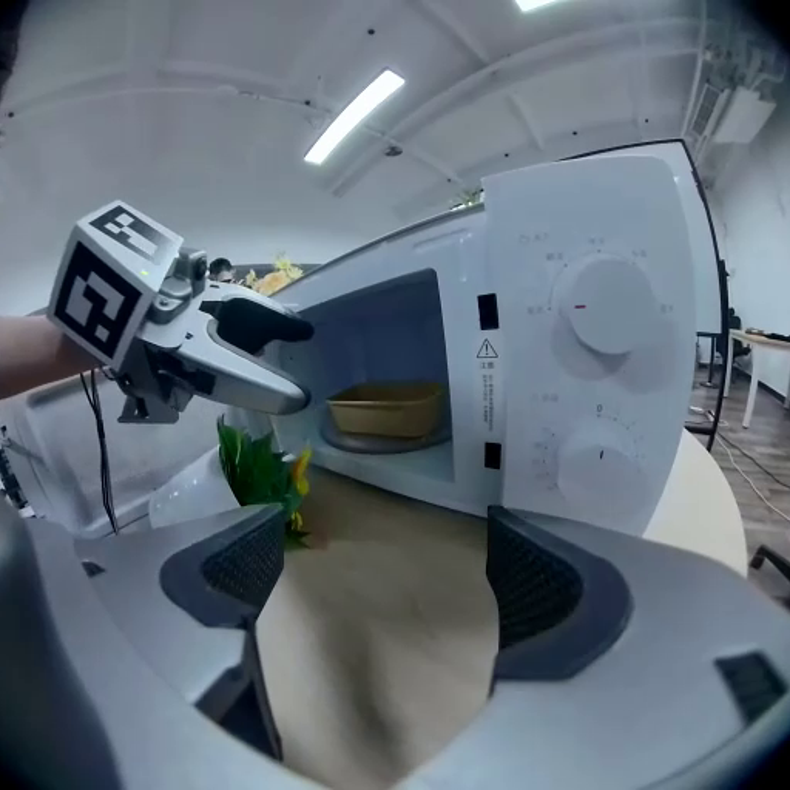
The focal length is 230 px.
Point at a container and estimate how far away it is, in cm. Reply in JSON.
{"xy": [405, 409], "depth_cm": 27.5}
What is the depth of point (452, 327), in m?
0.157
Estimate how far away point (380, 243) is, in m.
0.164
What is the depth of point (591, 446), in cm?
8.7
